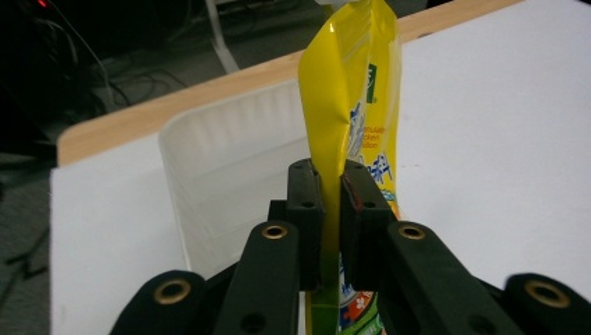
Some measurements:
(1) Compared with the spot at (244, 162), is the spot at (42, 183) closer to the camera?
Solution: No
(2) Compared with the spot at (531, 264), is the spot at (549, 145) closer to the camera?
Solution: No
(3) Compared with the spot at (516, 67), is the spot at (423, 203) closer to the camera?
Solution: Yes
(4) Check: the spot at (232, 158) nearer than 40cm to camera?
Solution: Yes
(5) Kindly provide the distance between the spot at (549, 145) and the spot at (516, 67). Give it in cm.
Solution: 13.7
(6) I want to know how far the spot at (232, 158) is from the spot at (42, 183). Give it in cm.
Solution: 124.4
